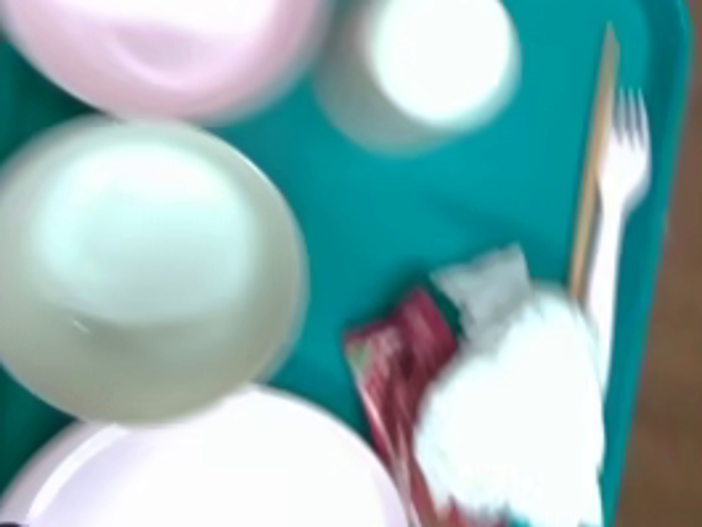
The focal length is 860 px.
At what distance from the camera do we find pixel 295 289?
34.6cm

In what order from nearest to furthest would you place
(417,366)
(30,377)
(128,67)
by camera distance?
(30,377) < (128,67) < (417,366)

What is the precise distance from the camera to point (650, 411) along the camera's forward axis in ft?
1.44

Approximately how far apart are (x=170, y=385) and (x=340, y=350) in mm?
80

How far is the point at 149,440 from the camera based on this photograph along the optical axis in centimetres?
38.9

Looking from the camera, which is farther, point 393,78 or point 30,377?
point 30,377

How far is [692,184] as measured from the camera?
1.397 ft

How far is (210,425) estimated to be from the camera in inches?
15.48

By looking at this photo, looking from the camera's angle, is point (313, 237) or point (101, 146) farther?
point (313, 237)

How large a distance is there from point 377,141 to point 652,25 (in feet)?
0.49

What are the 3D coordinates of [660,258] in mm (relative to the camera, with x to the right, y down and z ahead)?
(160, -3, 428)

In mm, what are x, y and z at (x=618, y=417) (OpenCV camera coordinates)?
(136, 78, 424)

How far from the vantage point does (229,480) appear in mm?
399

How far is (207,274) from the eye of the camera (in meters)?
0.38

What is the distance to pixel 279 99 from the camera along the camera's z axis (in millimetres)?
384

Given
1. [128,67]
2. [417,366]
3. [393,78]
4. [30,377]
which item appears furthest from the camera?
[417,366]

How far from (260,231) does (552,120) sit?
0.15 meters

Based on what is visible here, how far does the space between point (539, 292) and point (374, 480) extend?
0.384ft

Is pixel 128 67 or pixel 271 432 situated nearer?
pixel 128 67

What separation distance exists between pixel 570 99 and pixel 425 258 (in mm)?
104

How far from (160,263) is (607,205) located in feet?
0.69

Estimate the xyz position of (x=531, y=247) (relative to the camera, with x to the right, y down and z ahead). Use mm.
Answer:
(88, -8, 412)

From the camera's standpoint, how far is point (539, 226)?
41.1cm
